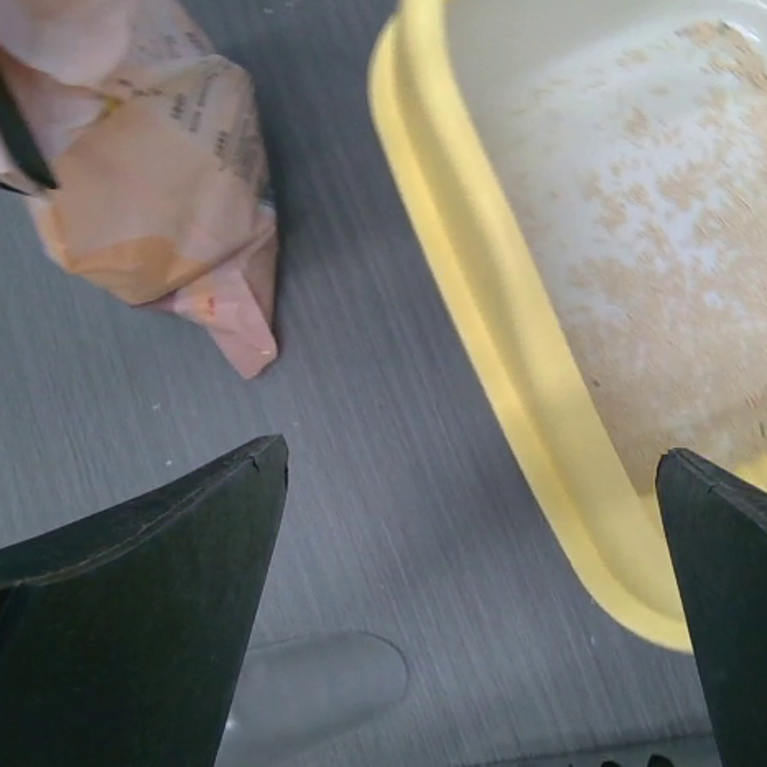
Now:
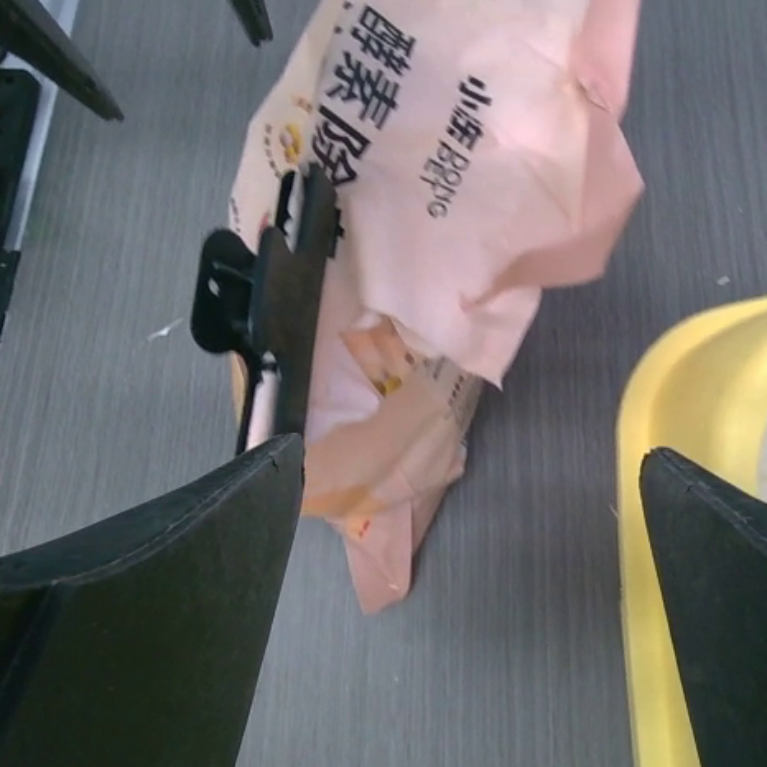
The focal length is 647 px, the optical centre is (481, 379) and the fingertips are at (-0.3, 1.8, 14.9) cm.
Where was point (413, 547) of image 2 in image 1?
[263, 308]
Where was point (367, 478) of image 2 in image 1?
[158, 232]
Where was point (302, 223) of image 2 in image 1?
out of view
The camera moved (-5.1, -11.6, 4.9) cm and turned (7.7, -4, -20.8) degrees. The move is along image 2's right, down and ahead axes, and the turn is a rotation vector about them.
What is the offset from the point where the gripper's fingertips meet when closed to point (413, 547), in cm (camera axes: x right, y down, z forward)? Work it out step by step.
In image 1: (263, 308)
Lens distortion: small
With the camera's turn undone = (263, 308) rotated by (-7.7, 4, 20.8) degrees = (336, 332)
Parallax in y = 332 - 547 = -215 px
Pixels from centre = 332 - 379 = -47 px
Depth = (focal length · move down - pixels from centre · move ahead) / parallax = (647 · (-11.6) - (-47) · 4.9) / (-215) = (-7505.2 - (-230.3)) / (-215) = -7274.9 / (-215) = 33.8 cm
Right of the camera = (x - centre x) · depth / focal length = (413 - 481) · 33.8 / 647 = -3.6 cm
Down from the camera = (y - centre y) · depth / focal length = (547 - 379) · 33.8 / 647 = 8.8 cm
Offset = (right, down, depth) - fingertips = (-3.6, 8.8, 33.8) - (-0.3, 1.8, 14.9) = (-3.3, 7.0, 18.9) cm
Between the fingers? no
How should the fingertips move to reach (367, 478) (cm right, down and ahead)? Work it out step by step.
In image 1: (158, 232)
Lens distortion: small
With the camera's turn undone = (158, 232) rotated by (-7.7, 4, 20.8) degrees = (274, 232)
Parallax in y = 232 - 478 = -246 px
Pixels from centre = 232 - 379 = -147 px
Depth = (focal length · move down - pixels from centre · move ahead) / parallax = (647 · (-11.6) - (-147) · 4.9) / (-246) = (-7505.2 - (-720.3)) / (-246) = -6784.9 / (-246) = 27.6 cm
Right of the camera = (x - centre x) · depth / focal length = (367 - 481) · 27.6 / 647 = -4.9 cm
Down from the camera = (y - centre y) · depth / focal length = (478 - 379) · 27.6 / 647 = 4.2 cm
Offset = (right, down, depth) - fingertips = (-4.9, 4.2, 27.6) - (-0.3, 1.8, 14.9) = (-4.6, 2.4, 12.7) cm
Between the fingers? no
